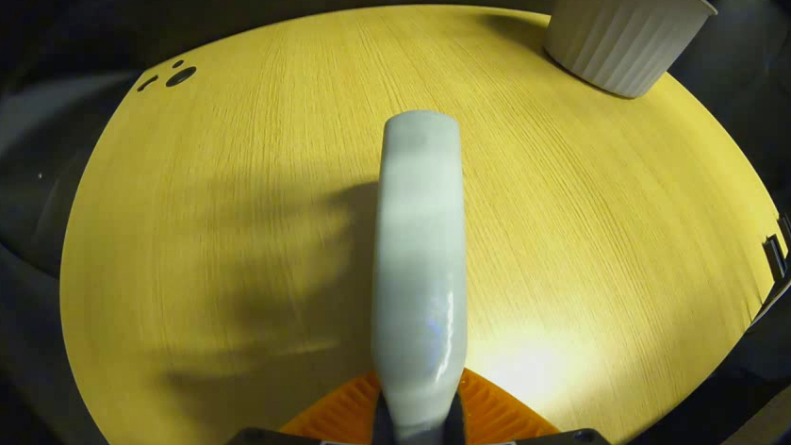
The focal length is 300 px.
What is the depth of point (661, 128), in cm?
27.7
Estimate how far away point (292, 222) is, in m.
0.20
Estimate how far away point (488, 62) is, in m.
0.29
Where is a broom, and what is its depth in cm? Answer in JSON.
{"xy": [420, 255], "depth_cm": 11.2}
